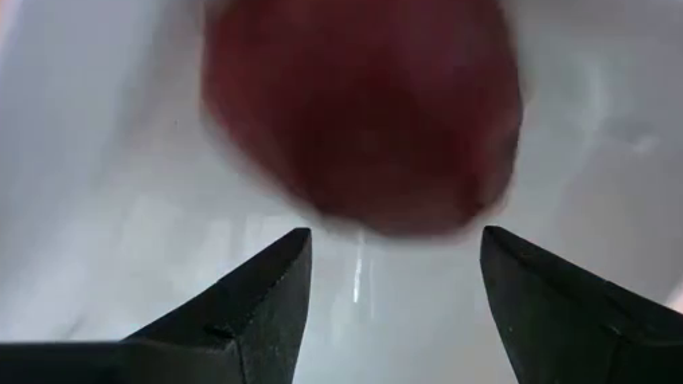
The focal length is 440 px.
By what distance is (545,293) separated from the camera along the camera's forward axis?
0.07m

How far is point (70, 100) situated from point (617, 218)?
20.2 centimetres

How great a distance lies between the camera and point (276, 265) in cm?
8.5

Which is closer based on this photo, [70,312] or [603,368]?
[603,368]

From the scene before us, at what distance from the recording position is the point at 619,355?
5.7 cm

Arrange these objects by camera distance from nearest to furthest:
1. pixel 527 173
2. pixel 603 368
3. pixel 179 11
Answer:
pixel 603 368, pixel 179 11, pixel 527 173

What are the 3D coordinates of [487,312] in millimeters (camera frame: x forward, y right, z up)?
(172, 58, -48)

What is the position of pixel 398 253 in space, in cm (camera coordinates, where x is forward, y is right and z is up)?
(16.2, 2.1, -2.2)

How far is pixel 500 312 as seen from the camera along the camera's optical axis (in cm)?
9.4

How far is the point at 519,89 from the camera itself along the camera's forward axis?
15.0 centimetres

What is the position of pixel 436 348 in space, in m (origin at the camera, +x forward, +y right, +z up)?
(0.175, 0.038, -0.062)

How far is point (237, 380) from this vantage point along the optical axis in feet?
0.20

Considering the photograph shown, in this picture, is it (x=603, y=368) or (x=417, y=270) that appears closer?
(x=603, y=368)

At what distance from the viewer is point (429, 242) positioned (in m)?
0.16

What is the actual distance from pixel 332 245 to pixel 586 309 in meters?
0.10

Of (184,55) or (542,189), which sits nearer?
(184,55)

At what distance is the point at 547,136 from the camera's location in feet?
0.52

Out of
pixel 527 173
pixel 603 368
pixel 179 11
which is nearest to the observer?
pixel 603 368

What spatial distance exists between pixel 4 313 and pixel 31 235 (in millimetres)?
33

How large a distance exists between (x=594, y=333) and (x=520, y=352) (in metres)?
0.03

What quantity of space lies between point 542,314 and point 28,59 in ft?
0.53

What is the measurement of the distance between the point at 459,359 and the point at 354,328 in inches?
1.83

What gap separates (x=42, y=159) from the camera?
0.487 feet
